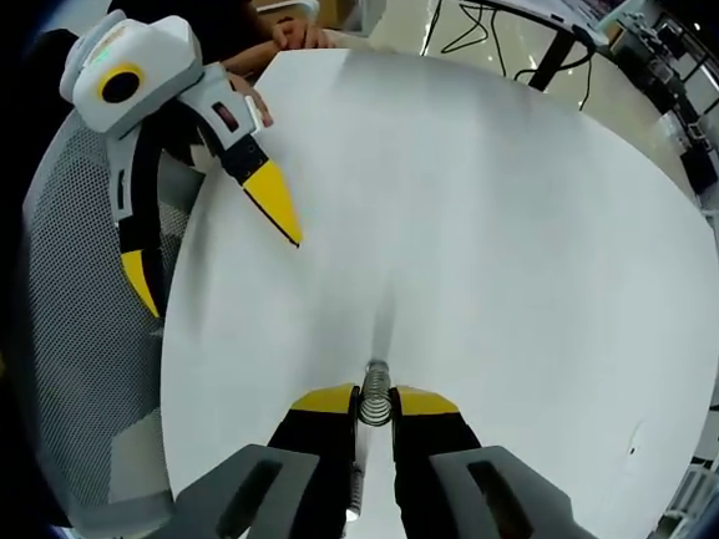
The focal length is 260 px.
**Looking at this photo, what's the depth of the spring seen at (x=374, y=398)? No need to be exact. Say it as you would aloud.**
One hundred nine millimetres

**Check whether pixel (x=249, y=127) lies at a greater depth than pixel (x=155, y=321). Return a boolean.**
False

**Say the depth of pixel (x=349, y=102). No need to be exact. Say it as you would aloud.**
Two hundred thirty-eight millimetres

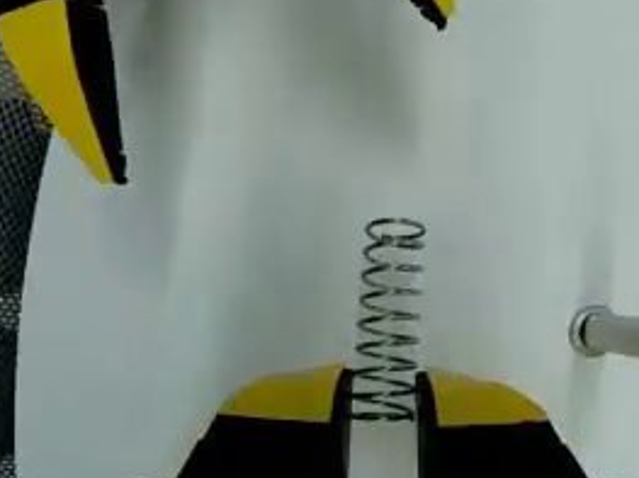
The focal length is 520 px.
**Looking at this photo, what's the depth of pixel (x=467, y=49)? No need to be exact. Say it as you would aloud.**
One hundred sixty-six millimetres

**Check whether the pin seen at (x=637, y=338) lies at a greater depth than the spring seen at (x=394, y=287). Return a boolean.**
False

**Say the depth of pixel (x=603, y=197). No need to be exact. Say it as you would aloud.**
One hundred fifty-four millimetres

